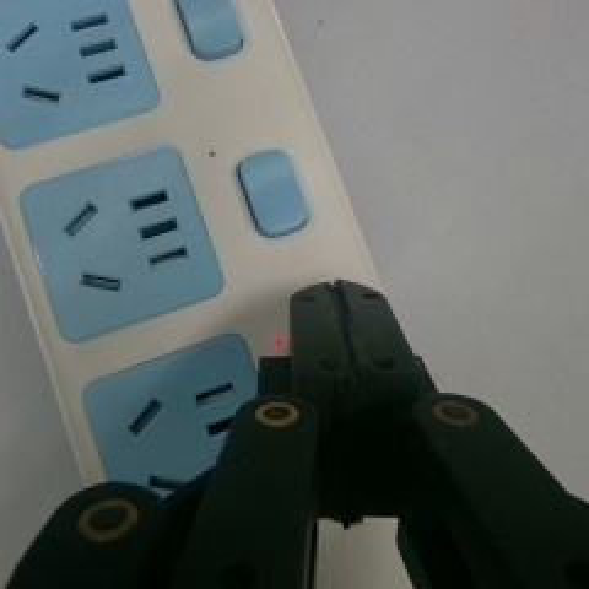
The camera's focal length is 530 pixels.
**Question:** What's the actual width across the small blue switch at 271,190?
**Answer:** Something like 1.2 centimetres.

**Question:** What's the span of the small blue switch at 271,190 along its longest direction?
**Answer:** Maybe 1.8 centimetres.

